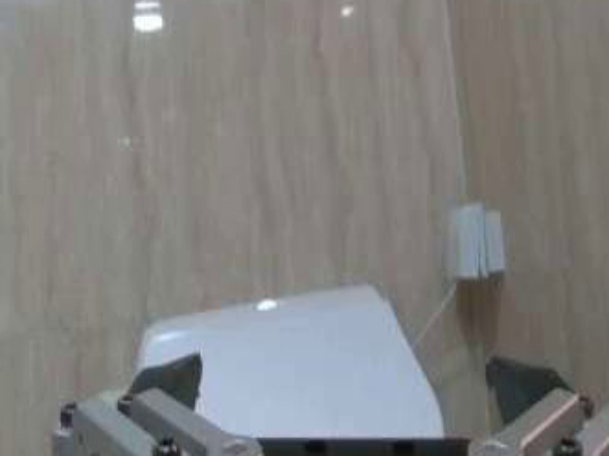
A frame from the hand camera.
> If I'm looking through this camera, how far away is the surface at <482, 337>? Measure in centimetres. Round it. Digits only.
128
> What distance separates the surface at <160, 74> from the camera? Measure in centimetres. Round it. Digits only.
123
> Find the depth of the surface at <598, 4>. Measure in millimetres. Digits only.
841
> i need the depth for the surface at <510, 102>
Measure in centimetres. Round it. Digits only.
110
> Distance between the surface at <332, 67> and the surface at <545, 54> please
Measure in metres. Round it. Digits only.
0.47
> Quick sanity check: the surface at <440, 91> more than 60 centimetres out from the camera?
yes
